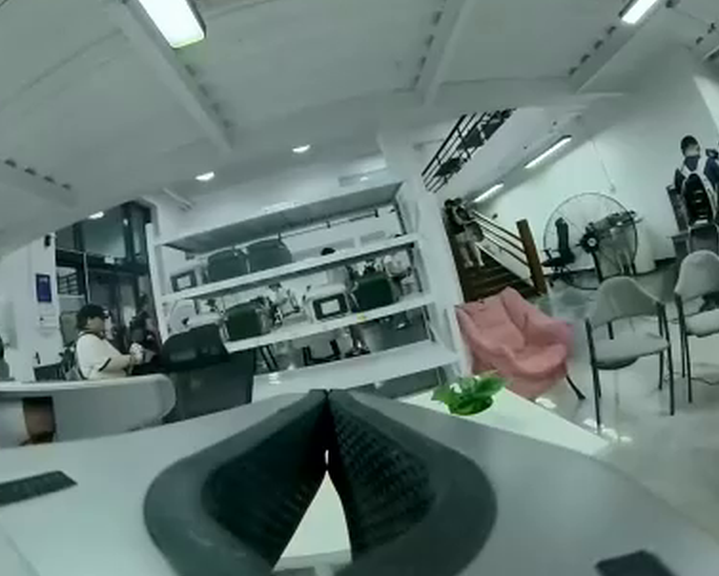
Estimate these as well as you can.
What is the depth value of the spot at <523, 229>, in cm? Tell me briefly.

It's roughly 470cm from the lens.

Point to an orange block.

No orange block in view, so I can't say.

What's the spatial distance between the spot at <323, 325> and the spot at <126, 174>, in cm? Tell me briefly.

Straight line: 262cm.

